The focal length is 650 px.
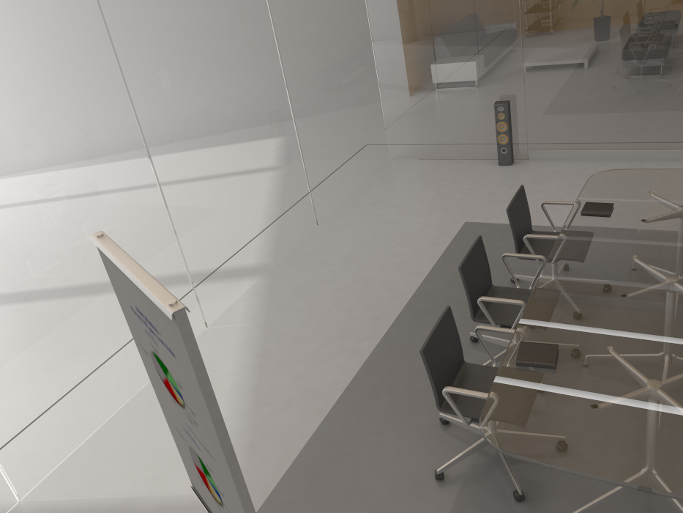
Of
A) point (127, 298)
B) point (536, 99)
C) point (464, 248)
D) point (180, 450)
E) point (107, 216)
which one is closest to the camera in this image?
point (127, 298)

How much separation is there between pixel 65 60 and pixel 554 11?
467 cm

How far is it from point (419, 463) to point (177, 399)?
215 centimetres

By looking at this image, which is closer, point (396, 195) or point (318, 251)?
point (318, 251)

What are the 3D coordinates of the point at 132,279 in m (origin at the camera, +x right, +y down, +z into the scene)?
(-0.53, 0.06, 1.65)

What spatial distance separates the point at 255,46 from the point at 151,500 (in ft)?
12.4

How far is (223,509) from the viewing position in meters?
2.02

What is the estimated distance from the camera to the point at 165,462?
13.4ft

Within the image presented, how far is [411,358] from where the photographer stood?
14.9 feet

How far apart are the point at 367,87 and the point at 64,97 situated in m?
4.11

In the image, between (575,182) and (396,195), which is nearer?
(575,182)

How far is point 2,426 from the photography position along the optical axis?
12.6 feet

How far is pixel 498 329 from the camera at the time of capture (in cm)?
357

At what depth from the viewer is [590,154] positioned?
694cm

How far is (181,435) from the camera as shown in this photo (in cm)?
211

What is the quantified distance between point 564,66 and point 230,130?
11.5ft

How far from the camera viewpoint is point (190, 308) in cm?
519

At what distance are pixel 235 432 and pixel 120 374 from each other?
102 centimetres

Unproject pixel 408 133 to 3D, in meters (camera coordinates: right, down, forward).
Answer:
(0.81, -1.48, 7.84)

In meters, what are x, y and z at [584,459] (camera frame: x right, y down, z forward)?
(0.96, 0.81, 2.59)

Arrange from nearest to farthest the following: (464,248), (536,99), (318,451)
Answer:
(318,451)
(464,248)
(536,99)

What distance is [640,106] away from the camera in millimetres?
6481

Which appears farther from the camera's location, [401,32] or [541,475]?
[401,32]
